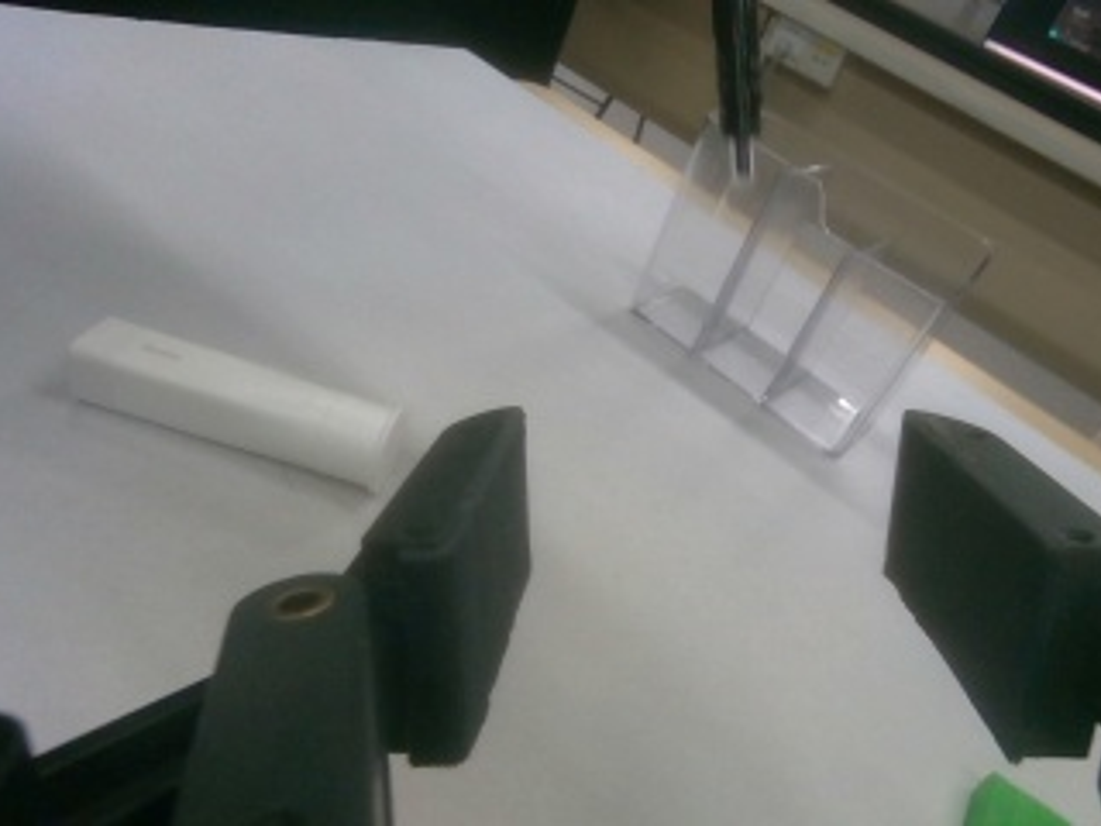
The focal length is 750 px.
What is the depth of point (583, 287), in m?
0.376
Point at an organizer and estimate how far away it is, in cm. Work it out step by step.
Position in the image: (806, 277)
Edge pixels: (683, 184), (916, 354)
Span in pixels = sqrt((916 - 683)^2 + (354 - 184)^2) = 288 px
Real span ≈ 12.6 cm
Distance from the camera = focal length * real span / span in pixels = 750 * 12.6 / 288 = 32.8 cm
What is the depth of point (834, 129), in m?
1.657
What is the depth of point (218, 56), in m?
0.422
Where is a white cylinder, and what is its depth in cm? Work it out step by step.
Position in the image: (153, 376)
Edge pixels: (220, 443), (245, 364)
Span in pixels = sqrt((245 - 220)^2 + (443 - 364)^2) = 83 px
Real span ≈ 2.4 cm
Distance from the camera = focal length * real span / span in pixels = 750 * 2.4 / 83 = 21.7 cm
